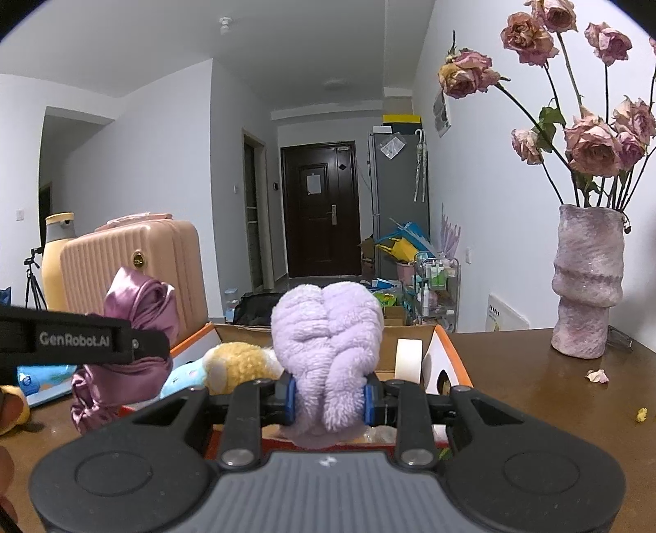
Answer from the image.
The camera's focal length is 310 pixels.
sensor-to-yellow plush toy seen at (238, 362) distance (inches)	8.7
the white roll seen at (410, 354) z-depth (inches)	13.8
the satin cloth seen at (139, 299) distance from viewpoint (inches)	6.5
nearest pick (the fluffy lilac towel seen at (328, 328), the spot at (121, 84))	fluffy lilac towel seen at (328, 328)
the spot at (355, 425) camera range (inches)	4.3
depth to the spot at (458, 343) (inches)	19.1
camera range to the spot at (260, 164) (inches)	153.2
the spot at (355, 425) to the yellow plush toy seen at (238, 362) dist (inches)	5.5
